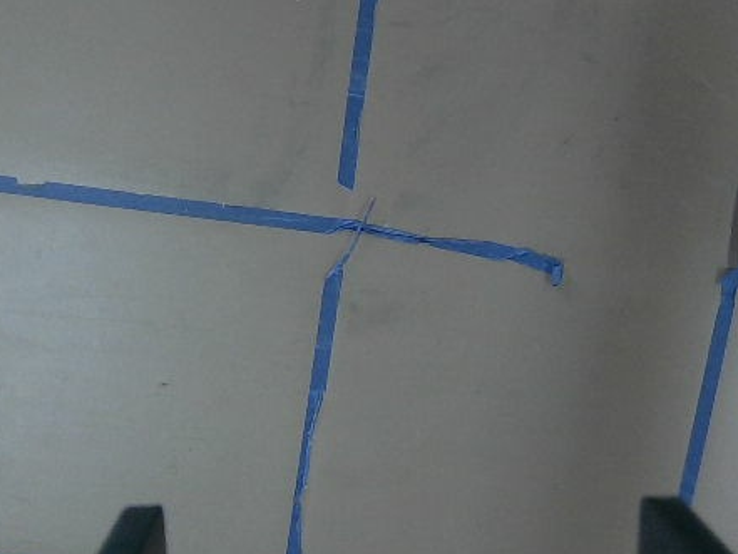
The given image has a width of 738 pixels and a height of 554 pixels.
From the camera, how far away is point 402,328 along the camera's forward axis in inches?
18.57

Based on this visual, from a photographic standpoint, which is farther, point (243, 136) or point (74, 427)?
point (74, 427)

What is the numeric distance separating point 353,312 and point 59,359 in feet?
0.590

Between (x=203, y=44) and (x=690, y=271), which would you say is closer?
(x=203, y=44)

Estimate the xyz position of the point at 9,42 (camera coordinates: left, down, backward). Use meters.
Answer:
(0.204, -0.133, -0.427)

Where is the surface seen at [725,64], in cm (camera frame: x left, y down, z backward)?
(-20.5, -12.3, -45.0)

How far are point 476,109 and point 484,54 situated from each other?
0.031 m

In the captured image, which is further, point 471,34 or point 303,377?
point 303,377

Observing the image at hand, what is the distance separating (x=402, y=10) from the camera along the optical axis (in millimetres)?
435

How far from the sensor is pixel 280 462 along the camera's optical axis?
48.5cm

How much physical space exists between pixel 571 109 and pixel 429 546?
0.283 m

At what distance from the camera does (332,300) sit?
1.529ft

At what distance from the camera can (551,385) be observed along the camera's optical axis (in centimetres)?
48.4

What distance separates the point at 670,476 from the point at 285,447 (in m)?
0.241

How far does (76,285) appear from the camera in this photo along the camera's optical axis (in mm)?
456

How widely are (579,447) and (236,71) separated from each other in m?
0.309

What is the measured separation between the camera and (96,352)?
0.465 metres

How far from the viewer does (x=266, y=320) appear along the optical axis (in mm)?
467

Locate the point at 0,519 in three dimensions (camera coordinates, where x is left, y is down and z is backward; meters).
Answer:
(0.230, 0.152, -0.483)

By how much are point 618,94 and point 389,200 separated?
0.145 meters

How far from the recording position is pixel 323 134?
1.465 ft
